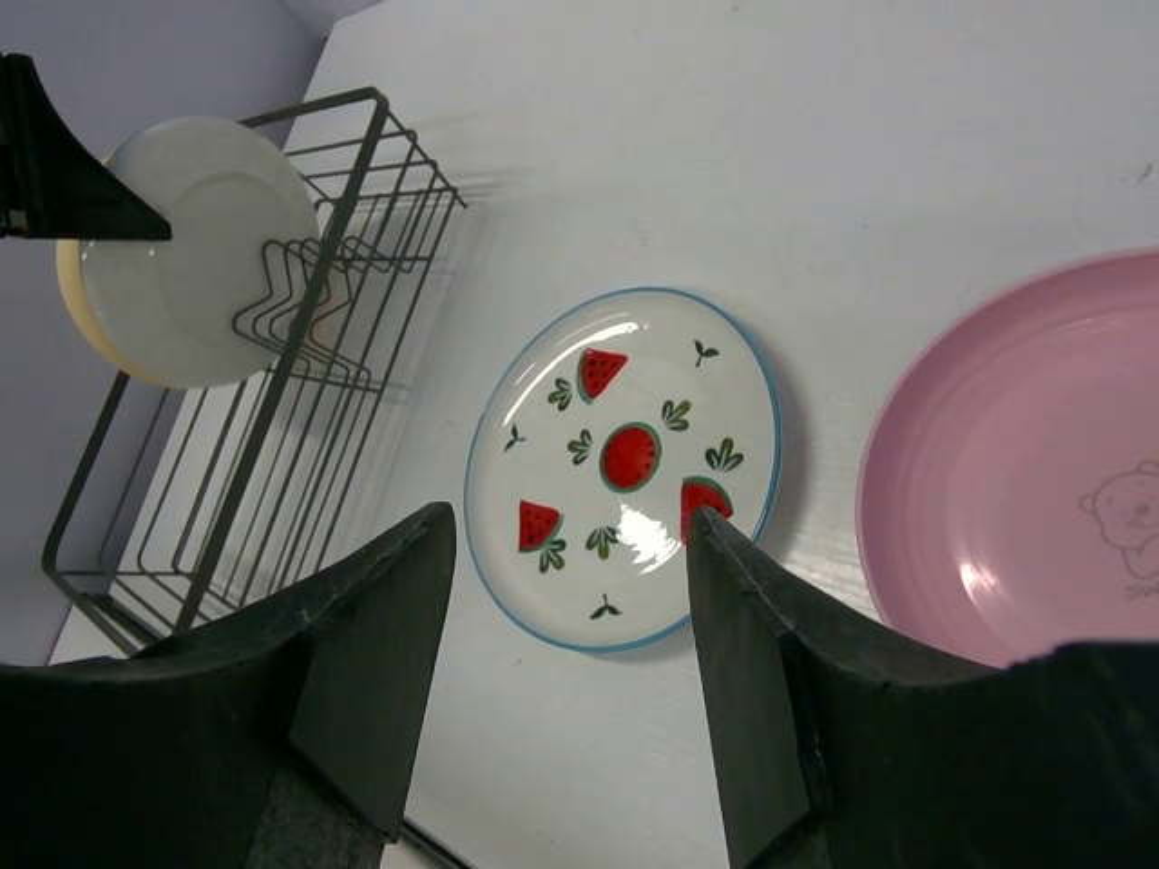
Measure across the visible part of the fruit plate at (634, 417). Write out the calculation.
Real size ≈ 20.7 cm
Opposite edges: (502, 608), (738, 325)
Size in pixels = sqrt((738 - 502)^2 + (608 - 325)^2) = 368 px
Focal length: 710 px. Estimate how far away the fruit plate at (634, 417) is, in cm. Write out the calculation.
Depth = focal length * real size / size in pixels = 710 * 20.7 / 368 = 39.9 cm
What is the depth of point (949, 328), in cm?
30.3
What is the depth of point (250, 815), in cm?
6.7
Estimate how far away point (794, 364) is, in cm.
36.7
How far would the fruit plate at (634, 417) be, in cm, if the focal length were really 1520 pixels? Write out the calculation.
Depth = focal length * real size / size in pixels = 1520 * 20.7 / 368 = 85.5 cm
